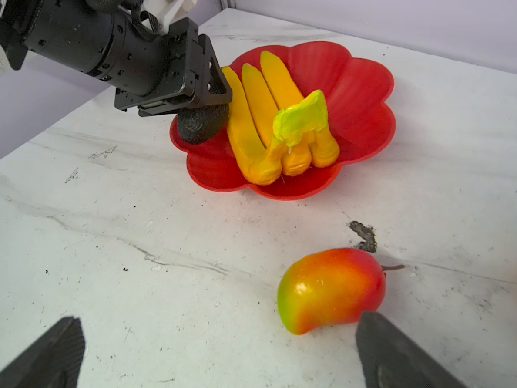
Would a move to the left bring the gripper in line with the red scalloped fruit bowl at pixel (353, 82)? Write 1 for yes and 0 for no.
0

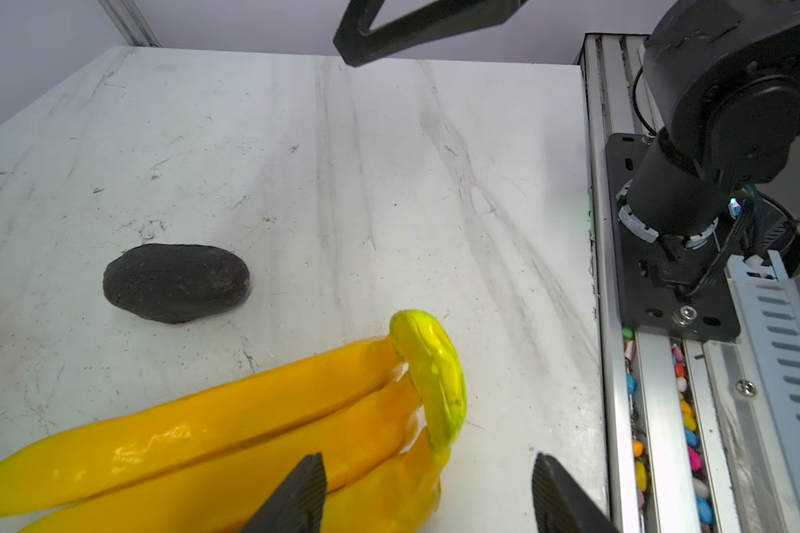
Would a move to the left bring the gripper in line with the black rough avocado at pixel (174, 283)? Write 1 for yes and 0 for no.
1

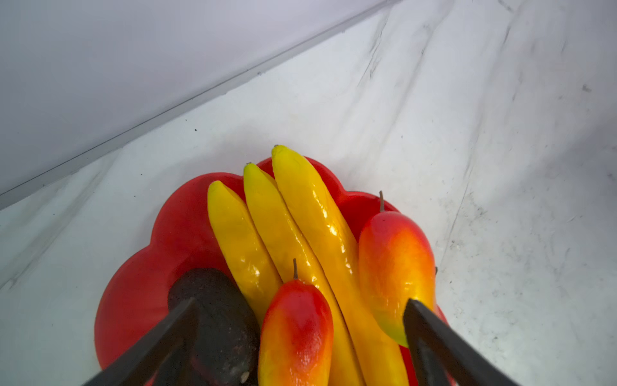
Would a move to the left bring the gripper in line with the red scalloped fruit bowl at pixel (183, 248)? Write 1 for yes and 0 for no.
1

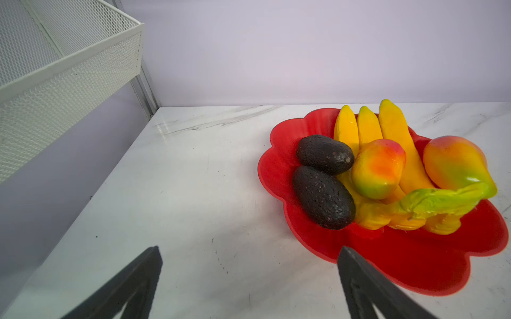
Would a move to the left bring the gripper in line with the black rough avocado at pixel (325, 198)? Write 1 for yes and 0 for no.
0

